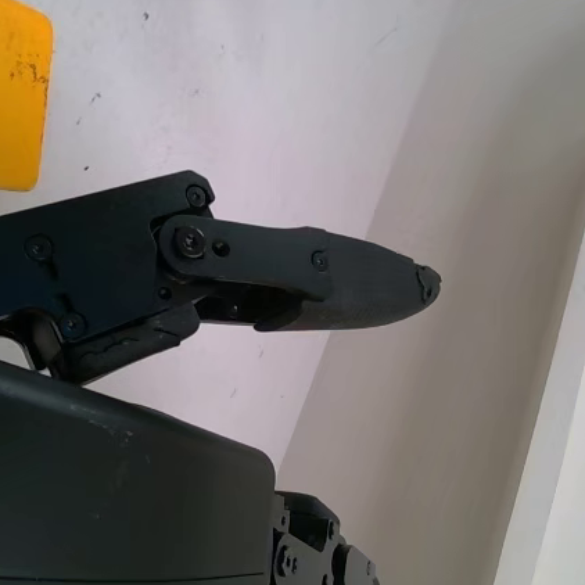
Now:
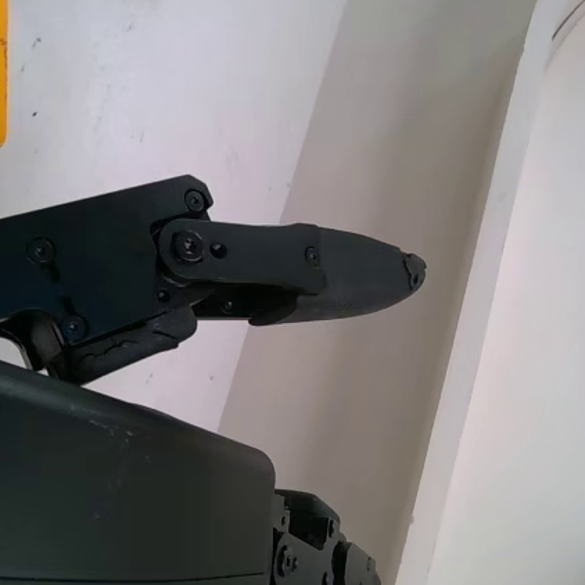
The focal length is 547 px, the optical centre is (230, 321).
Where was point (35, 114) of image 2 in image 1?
[87, 168]
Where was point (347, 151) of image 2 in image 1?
[416, 233]
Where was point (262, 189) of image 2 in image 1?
hidden
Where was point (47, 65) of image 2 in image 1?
[105, 121]
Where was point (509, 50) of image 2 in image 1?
out of view
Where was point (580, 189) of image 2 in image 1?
out of view
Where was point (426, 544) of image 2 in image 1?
out of view
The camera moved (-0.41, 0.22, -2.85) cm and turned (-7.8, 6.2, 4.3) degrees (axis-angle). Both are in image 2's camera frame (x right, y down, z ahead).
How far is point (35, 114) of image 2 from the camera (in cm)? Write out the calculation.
In image 1: (87, 168)
Lens distortion: small
With the camera's turn undone = (87, 168) rotated by (7.8, -6.2, -4.3) degrees = (-2, 91)
Shift in x = -2 - 35 = -37 px
Pixels from centre = -2 - 230 = -232 px
Depth = (focal length · move right - pixels from centre · move ahead) / shift = (547 · (-0.41) - (-232) · (-2.85)) / (-37) = (-224.27 - 661.2) / (-37) = -885.47 / (-37) = 23.9 cm
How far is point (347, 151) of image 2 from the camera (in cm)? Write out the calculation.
In image 1: (416, 233)
Lens distortion: small
With the camera's turn undone = (416, 233) rotated by (7.8, -6.2, -4.3) degrees = (347, 147)
Shift in y = 147 - 151 = -4 px, too small to triangulate
Depth by eye ≈ 86.9 cm
